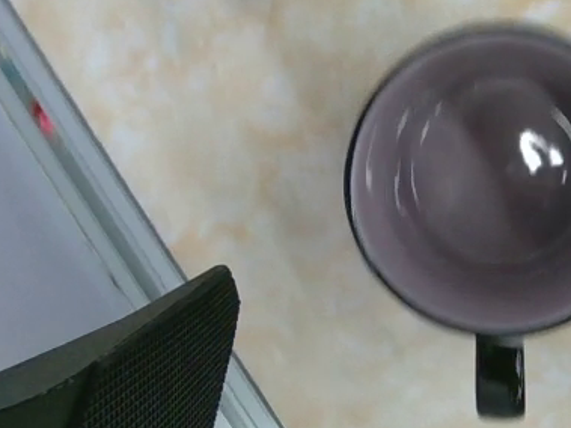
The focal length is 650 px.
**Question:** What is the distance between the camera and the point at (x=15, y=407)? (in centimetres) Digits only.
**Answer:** 8.0

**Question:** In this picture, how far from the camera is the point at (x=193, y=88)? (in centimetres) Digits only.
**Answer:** 30.5

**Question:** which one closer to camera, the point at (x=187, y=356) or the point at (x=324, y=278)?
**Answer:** point at (x=187, y=356)

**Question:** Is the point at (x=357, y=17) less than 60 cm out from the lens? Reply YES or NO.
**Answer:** YES

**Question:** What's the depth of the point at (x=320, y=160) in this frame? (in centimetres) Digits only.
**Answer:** 28.9

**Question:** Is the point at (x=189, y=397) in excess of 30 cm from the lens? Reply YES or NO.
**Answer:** NO

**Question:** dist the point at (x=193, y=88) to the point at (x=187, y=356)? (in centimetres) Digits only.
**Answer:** 19.9

